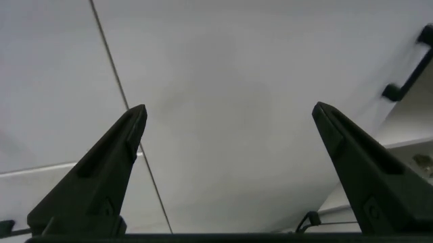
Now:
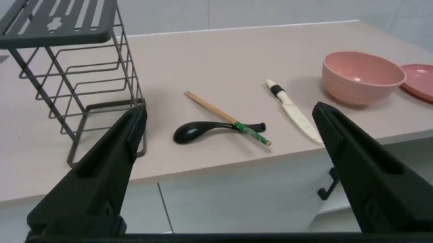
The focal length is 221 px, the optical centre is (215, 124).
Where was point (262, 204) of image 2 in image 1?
[296, 99]
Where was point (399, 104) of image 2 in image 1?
out of view
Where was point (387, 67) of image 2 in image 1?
out of view
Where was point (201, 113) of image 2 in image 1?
out of view
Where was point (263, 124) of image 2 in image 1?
out of view
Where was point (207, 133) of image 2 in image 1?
out of view
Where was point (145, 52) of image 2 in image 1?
out of view
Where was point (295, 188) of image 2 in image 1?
[360, 63]
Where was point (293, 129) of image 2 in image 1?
out of view
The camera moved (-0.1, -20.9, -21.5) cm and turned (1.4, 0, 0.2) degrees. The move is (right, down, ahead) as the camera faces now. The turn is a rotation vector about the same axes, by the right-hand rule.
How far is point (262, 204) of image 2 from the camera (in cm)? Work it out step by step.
Match in image 1: (296, 99)
Lens distortion: small
Without the rotation = (296, 99) rotated by (-1.4, 0, -0.2) degrees = (296, 104)
Parallax in y = 104 − 204 = -100 px
Pixels from centre = 104 − 124 = -20 px
Depth = (focal length × move down − pixels from centre × move ahead) ÷ parallax = (221 × (-20.9) − (-20) × (-21.5)) ÷ (-100) = (-4618.9 − 430) ÷ (-100) = -5048.9 ÷ (-100) = 50.5 cm
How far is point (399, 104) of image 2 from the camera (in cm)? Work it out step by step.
Match in image 1: out of view, so can't triangulate
Estimated depth ≈ 46.2 cm
